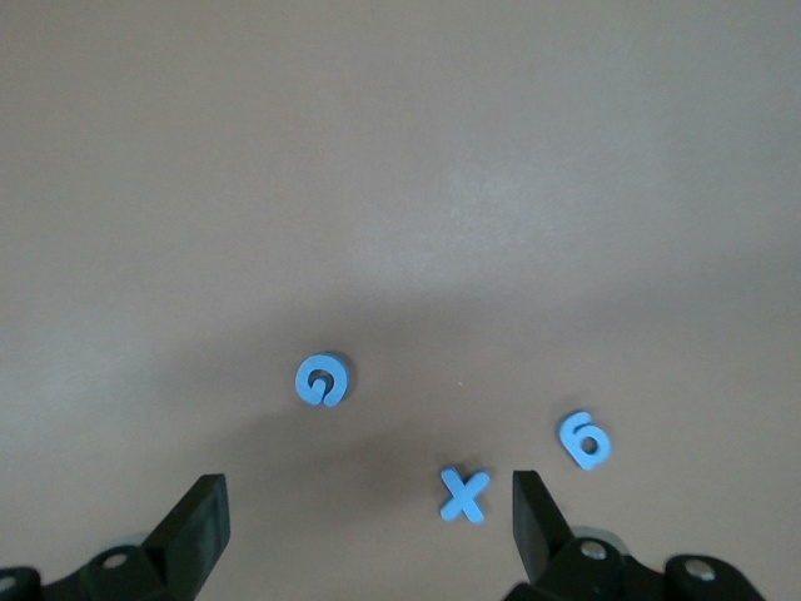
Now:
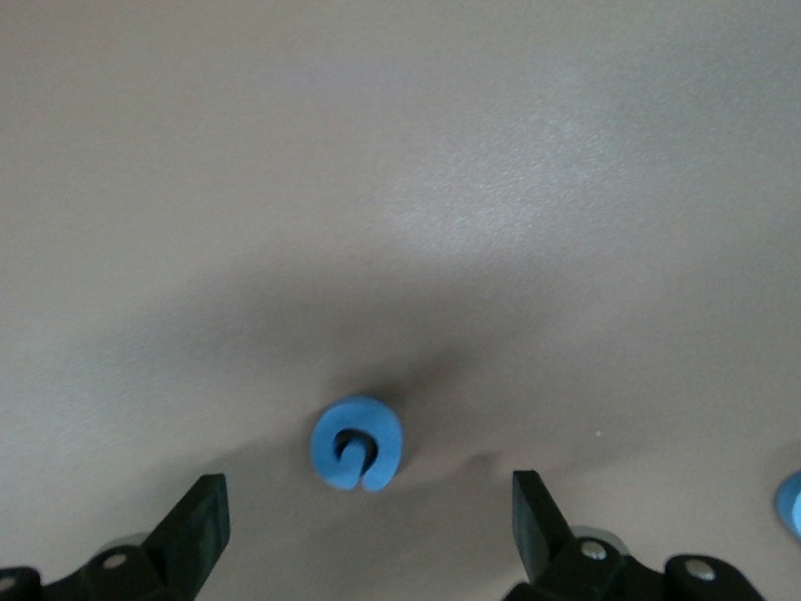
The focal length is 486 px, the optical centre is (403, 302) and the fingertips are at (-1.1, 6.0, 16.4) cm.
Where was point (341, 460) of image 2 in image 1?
[312, 387]
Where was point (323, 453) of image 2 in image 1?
[303, 383]
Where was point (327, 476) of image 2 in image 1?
[303, 393]
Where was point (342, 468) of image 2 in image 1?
[312, 391]
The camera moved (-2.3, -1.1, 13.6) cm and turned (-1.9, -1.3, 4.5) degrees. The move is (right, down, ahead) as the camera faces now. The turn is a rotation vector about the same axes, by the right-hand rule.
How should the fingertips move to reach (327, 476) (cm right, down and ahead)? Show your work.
Same point in image 1: (303, 393)
Lens distortion: small
Without the rotation = (303, 393) rotated by (1.9, 1.3, -4.5) degrees = (322, 383)
Parallax in y = 383 − 476 = -93 px
Pixels from centre = 383 − 302 = 81 px
Depth = (focal length × move down − pixels from centre × move ahead) ÷ parallax = (486 × (-1.1) − 81 × 13.6) ÷ (-93) = (-534.6 − 1101.6) ÷ (-93) = -1636.2 ÷ (-93) = 17.6 cm
Right of the camera = (x − centre x) × depth ÷ focal length = (327 − 403) × 17.6 ÷ 486 = -2.8 cm
Down from the camera = (y − centre y) × depth ÷ focal length = (476 − 302) × 17.6 ÷ 486 = 6.3 cm
From the fingertips = (right, down, depth) − fingertips = (-2.8, 6.3, 17.6) − (-1.1, 6.0, 16.4) = (-1.7, 0.3, 1.2) cm
Between the fingers? maybe
